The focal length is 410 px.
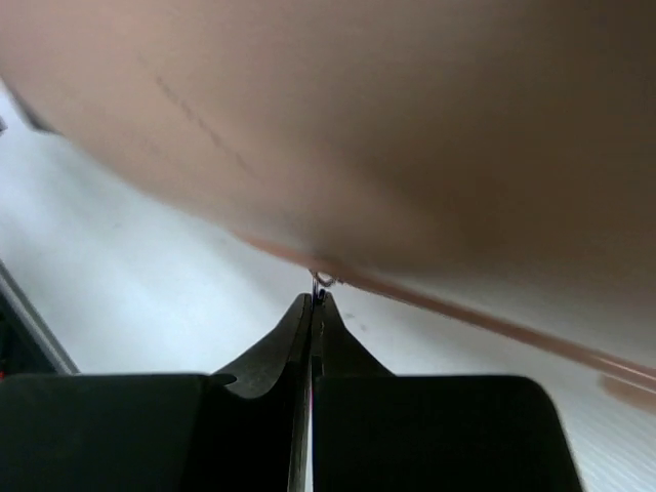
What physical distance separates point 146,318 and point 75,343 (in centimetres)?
8.3

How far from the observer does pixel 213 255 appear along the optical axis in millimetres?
297

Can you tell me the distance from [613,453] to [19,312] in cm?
46.2

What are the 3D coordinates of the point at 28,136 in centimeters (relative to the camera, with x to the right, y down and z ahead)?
(-31.5, -11.7, 41.8)

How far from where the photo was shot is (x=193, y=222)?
12.21 inches

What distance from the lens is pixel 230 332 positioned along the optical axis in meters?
0.28

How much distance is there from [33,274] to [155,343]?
0.563ft

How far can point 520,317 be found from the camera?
0.474 ft

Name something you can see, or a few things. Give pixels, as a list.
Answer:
- shell (409, 124)

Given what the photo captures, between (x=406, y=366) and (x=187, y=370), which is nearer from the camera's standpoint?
(x=406, y=366)

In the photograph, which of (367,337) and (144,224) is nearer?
(367,337)

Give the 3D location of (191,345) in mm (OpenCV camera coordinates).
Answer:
(-101, 70, 294)

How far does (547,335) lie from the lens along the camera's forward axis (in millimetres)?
143

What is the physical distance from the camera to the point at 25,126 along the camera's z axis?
1.386ft

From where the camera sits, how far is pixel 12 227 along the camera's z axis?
40.5 centimetres

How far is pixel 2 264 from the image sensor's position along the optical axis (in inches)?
15.74

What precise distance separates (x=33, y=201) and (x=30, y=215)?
0.048 feet

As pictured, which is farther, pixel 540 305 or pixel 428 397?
pixel 540 305
